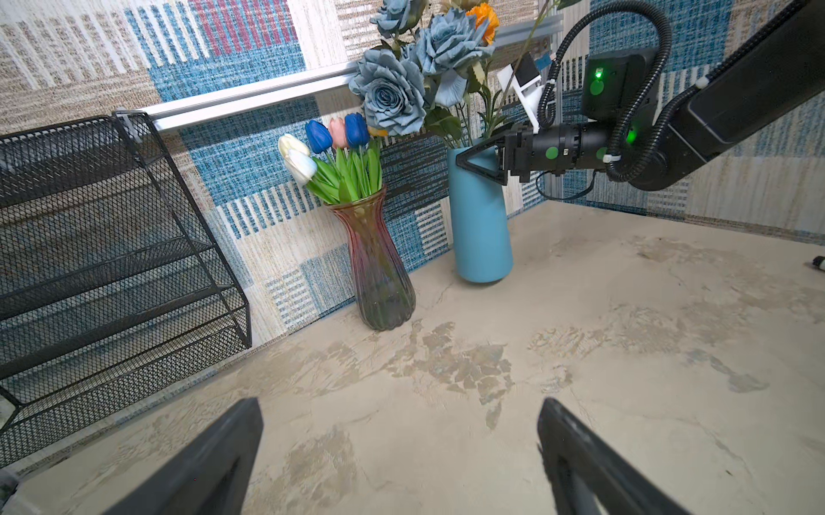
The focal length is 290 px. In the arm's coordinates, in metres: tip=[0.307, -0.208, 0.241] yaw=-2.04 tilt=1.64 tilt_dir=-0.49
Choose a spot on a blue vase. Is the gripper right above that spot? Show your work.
Blue vase: at (482, 247)
Spot straight below the gripper: below the image
Offset right in the image ≈ 0.114 m
Offset up in the image ≈ 0.383 m
Image right, in the arm's axes = (cos(yaw), sin(yaw)) = (cos(-2.04), sin(-2.04)) = (-0.452, -0.892)
Image up, in the arm's axes = (-sin(yaw), cos(yaw)) = (0.892, -0.452)
Move = offset right × image right + offset up × image up = 0.114 × (-0.452, -0.892) + 0.383 × (0.892, -0.452) = (0.290, -0.275) m
New position = tip + move = (0.307, -0.208) + (0.290, -0.275) = (0.597, -0.483) m
Distance to move = √(0.290² + (-0.275)²) = 0.400 m
Lined up (within 0.02 m)? 0.400 ≥ 0.02, so no
